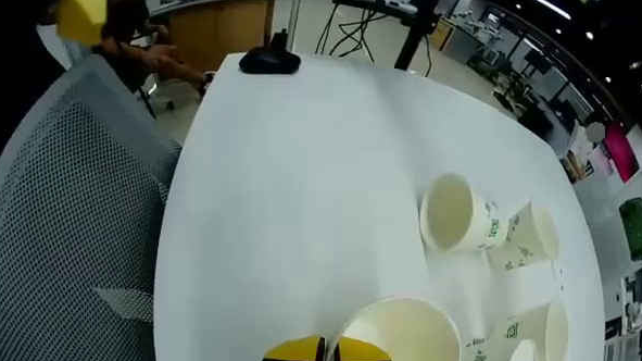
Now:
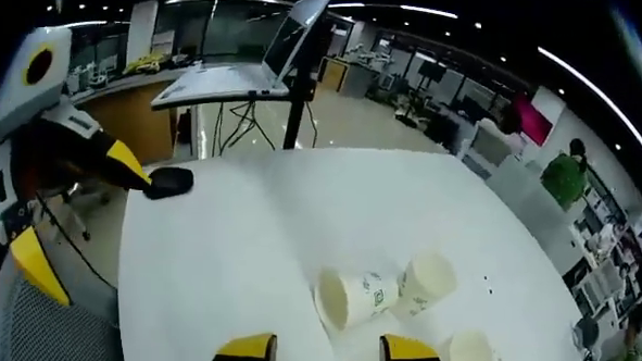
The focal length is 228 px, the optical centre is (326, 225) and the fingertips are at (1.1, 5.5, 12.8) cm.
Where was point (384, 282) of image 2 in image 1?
[500, 214]
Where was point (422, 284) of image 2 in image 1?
[537, 232]
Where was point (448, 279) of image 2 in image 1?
[553, 244]
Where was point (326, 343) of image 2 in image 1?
[422, 257]
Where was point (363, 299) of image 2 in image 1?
[483, 221]
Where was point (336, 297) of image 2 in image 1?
[454, 209]
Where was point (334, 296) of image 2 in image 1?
[450, 208]
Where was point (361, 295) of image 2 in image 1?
[483, 214]
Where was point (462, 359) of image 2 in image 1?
[552, 331]
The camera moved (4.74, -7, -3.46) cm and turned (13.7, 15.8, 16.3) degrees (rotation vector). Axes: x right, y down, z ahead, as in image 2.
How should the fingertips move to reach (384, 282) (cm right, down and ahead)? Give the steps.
Same point in image 1: (500, 214)
Lens distortion: too large to triangulate
Estimated depth ≈ 25.4 cm
Right of the camera ≈ 6.8 cm
Down from the camera ≈ 6.7 cm
Offset = (right, down, depth) - fingertips = (6.8, 6.7, 25.4) - (1.1, 5.5, 12.8) = (5.7, 1.2, 12.6) cm
Between the fingers? no
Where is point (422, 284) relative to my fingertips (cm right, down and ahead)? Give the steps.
Same point in image 1: (537, 232)
Lens distortion: too large to triangulate
Estimated depth ≈ 23.7 cm
Right of the camera ≈ 10.9 cm
Down from the camera ≈ 6.7 cm
Offset = (right, down, depth) - fingertips = (10.9, 6.7, 23.7) - (1.1, 5.5, 12.8) = (9.8, 1.2, 10.9) cm
Between the fingers? no
